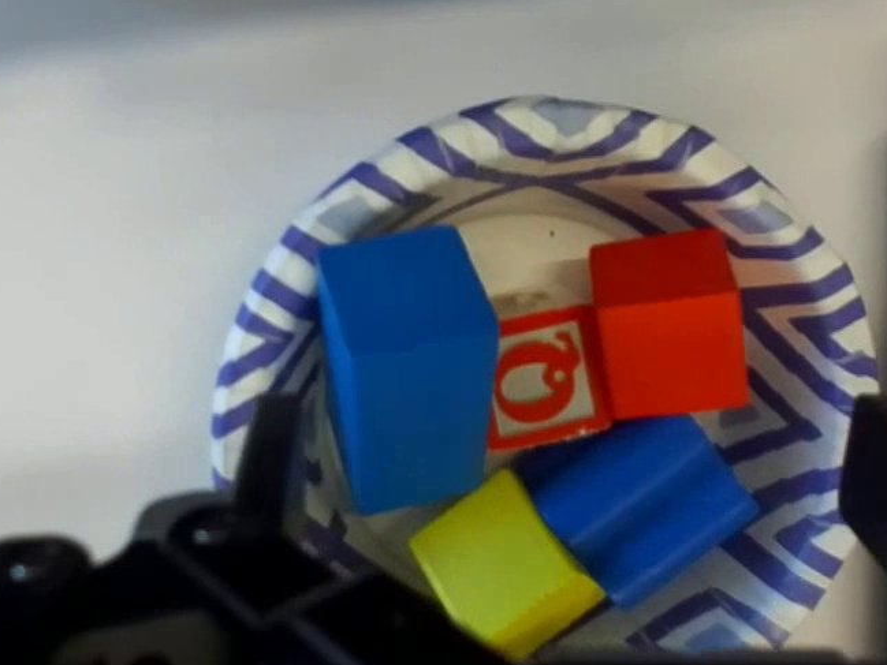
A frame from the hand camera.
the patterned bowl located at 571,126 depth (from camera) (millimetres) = 225
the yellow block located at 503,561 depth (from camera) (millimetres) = 238
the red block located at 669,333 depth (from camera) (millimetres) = 233
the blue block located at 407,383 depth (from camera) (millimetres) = 213
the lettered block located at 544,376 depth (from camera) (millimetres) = 240
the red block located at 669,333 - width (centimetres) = 3.4
